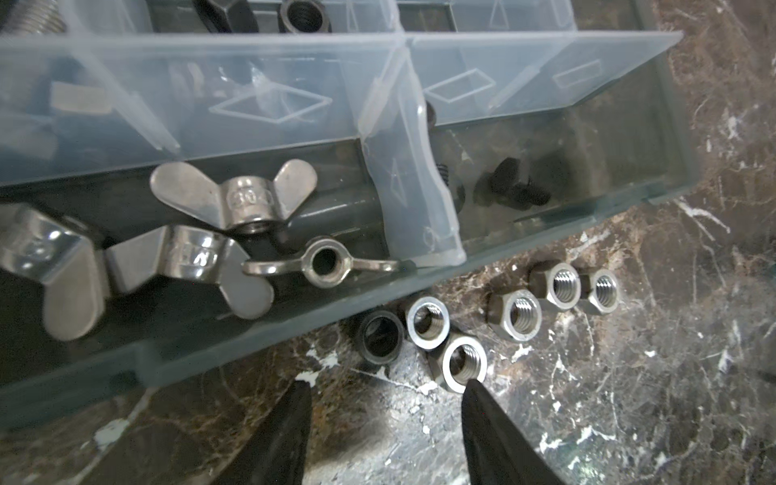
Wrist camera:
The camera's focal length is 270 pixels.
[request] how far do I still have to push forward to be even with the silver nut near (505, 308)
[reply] I'd say 4.2 cm.
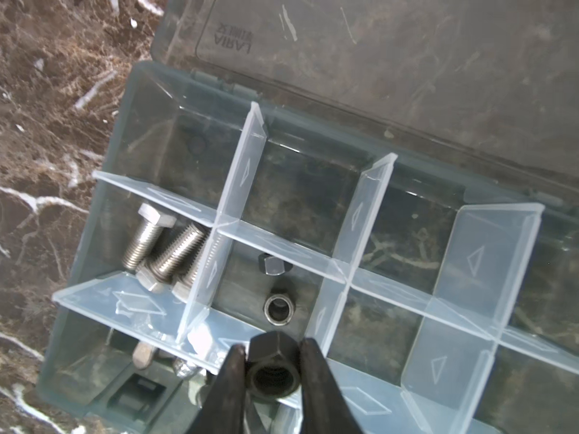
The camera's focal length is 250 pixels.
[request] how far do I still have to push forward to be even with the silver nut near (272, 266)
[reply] I'd say 7.6 cm.
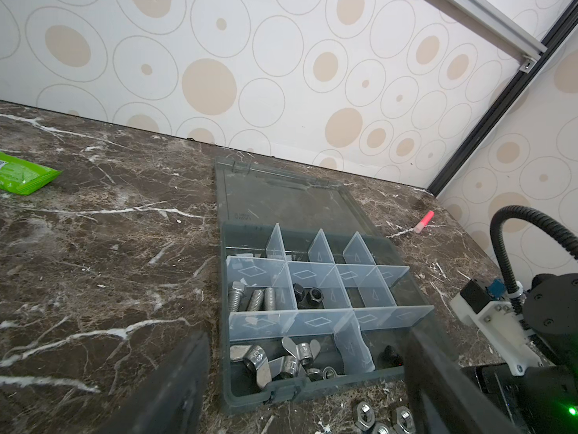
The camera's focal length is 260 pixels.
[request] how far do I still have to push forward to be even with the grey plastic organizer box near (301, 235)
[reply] I'd say 27.7 cm.
